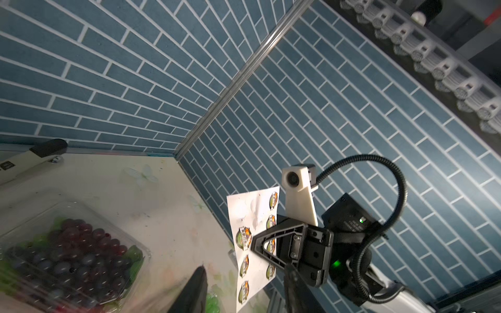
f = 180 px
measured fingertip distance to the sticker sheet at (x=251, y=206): 10.9 centimeters.
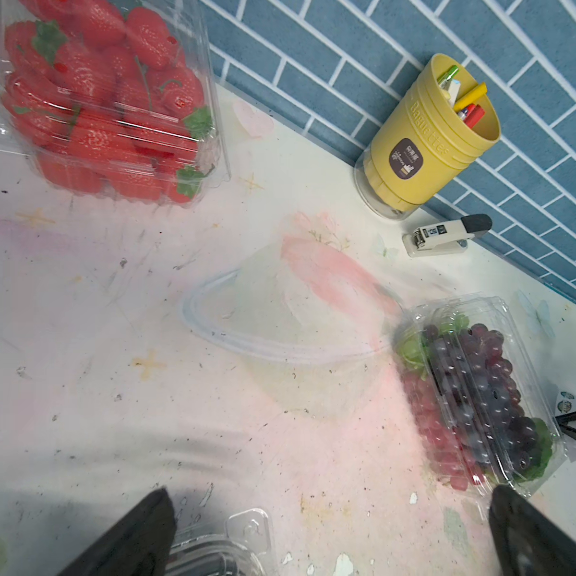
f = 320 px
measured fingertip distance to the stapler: 42.1 centimeters.
